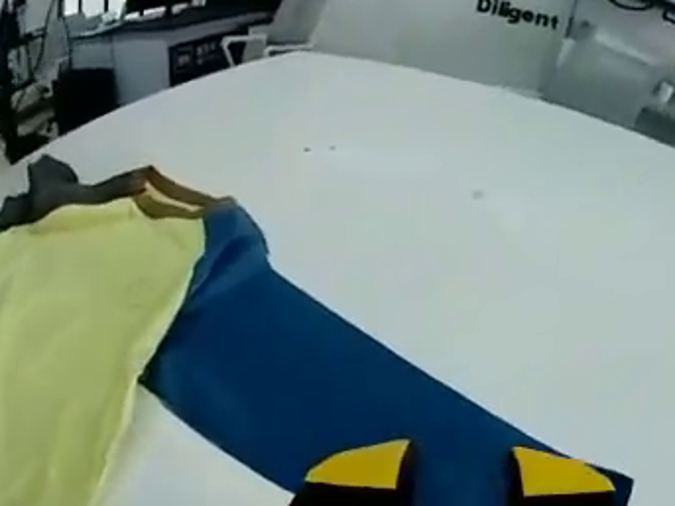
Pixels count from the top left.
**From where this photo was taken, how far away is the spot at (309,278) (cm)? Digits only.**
33.0

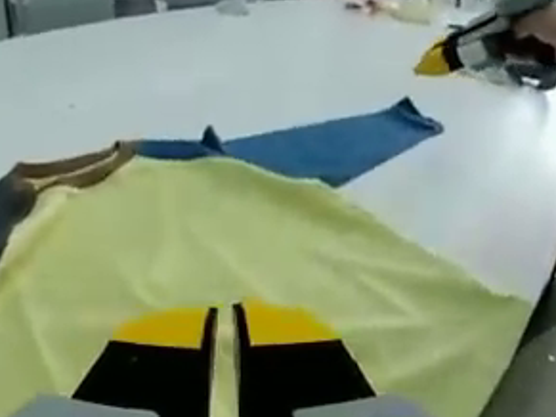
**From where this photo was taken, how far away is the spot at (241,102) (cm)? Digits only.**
56.1

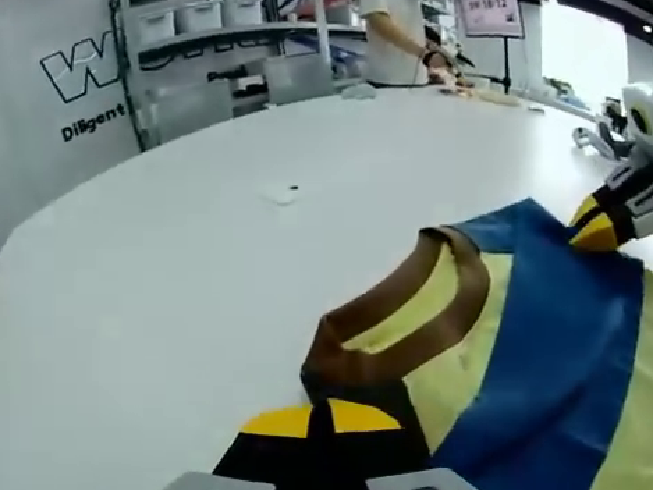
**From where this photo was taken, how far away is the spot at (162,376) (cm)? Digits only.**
13.2

